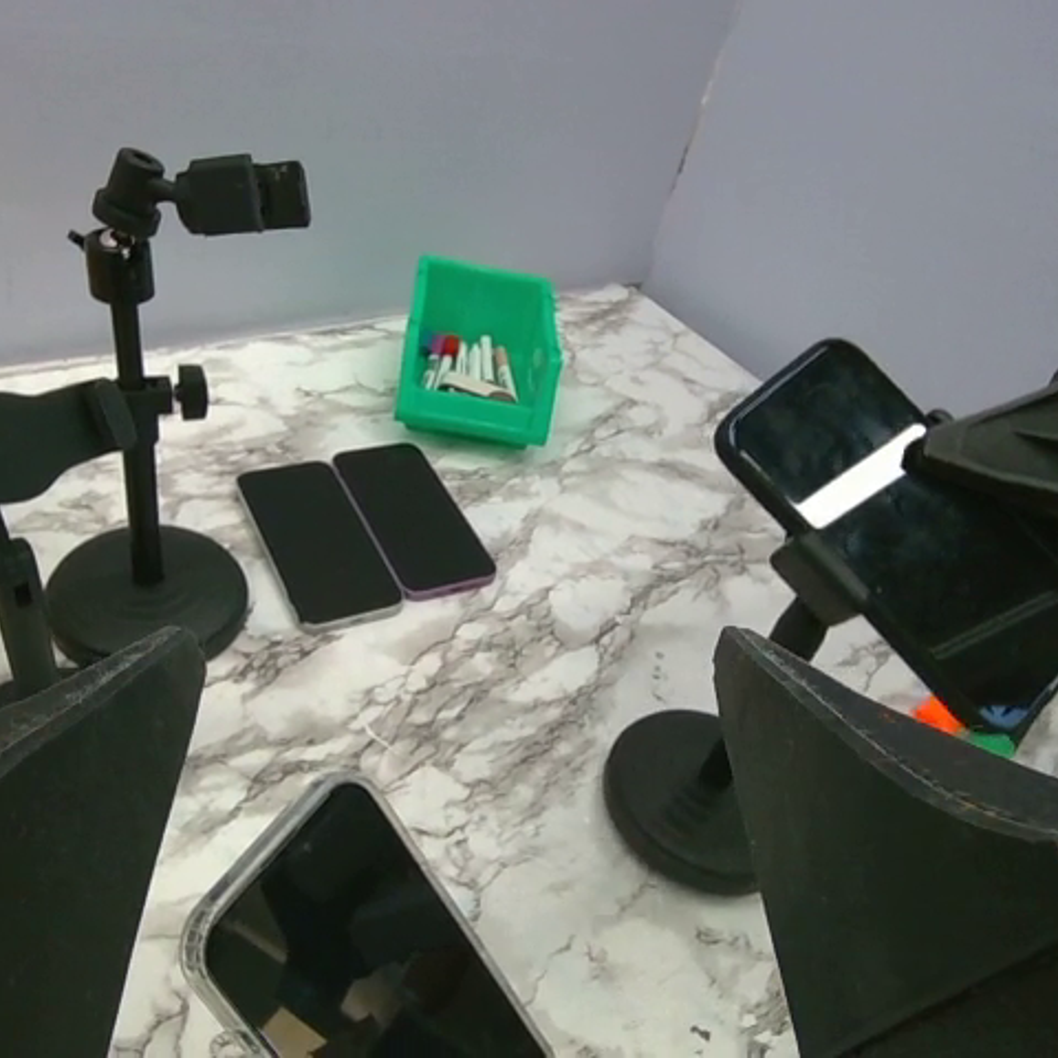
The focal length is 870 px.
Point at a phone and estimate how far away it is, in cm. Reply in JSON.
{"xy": [909, 530], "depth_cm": 31.6}
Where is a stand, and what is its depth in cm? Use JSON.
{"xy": [688, 794], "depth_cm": 46.3}
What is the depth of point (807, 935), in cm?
10.7
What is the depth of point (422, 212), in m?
0.780
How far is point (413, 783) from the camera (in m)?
0.461
